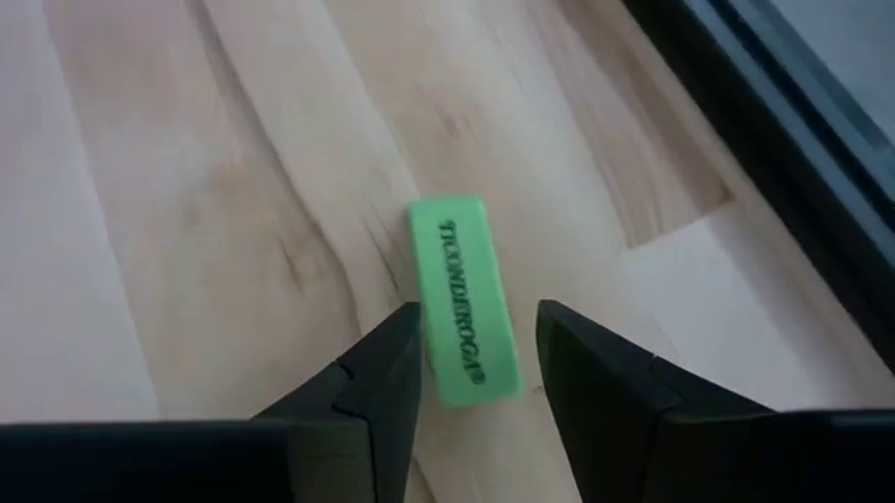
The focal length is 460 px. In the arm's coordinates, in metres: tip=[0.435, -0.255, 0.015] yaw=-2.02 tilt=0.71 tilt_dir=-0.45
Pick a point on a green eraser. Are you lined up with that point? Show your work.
Green eraser: at (464, 322)
Spot straight below the gripper: (486, 331)
Error right in the image ≈ -0.005 m
Error up in the image ≈ 0.002 m
Image right, in the arm's axes = (cos(yaw), sin(yaw)) = (cos(-2.02), sin(-2.02)) = (-0.434, -0.901)
Image up, in the arm's axes = (-sin(yaw), cos(yaw)) = (0.901, -0.434)
Move = error right × image right + error up × image up = -0.005 × (-0.434, -0.901) + 0.002 × (0.901, -0.434) = (0.004, 0.004) m
New position = tip + move = (0.435, -0.255) + (0.004, 0.004) = (0.439, -0.251) m
Distance to move = √(0.004² + 0.004²) = 0.006 m
Lined up (within 0.02 m)? 0.006 < 0.02, so yes
